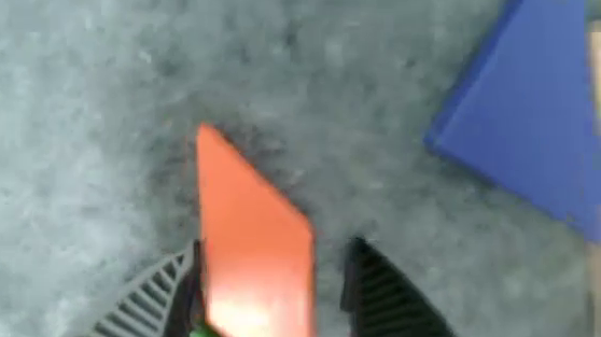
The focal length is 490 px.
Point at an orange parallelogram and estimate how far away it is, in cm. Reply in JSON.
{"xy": [256, 264], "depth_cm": 10.8}
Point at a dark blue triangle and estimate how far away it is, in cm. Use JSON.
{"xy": [531, 132], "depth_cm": 9.9}
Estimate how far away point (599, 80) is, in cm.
9.5
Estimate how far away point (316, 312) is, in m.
0.13
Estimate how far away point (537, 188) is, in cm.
10.3
